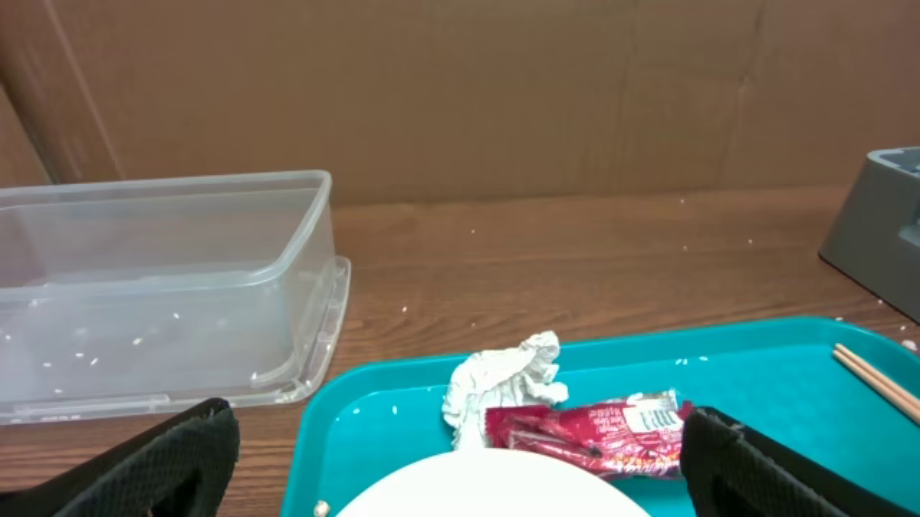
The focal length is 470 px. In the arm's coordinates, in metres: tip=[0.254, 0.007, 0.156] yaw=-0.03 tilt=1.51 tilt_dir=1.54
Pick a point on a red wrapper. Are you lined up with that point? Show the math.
Red wrapper: at (614, 437)
Where the gripper would land if lowered vertically: below the image
Error right in the image ≈ 0.086 m
Error up in the image ≈ 0.120 m
Image right, in the arm's axes = (cos(yaw), sin(yaw)) = (cos(-0.03), sin(-0.03)) = (1.000, -0.030)
Image up, in the arm's axes = (-sin(yaw), cos(yaw)) = (0.030, 1.000)
Move = error right · image right + error up · image up = 0.086 · (1.000, -0.030) + 0.120 · (0.030, 1.000) = (0.090, 0.117) m
Goal = tip + move = (0.254, 0.007) + (0.090, 0.117) = (0.344, 0.124) m
Length of the move = √(0.090² + 0.117²) = 0.148 m
Lined up (within 0.02 m)? 0.148 ≥ 0.02, so no
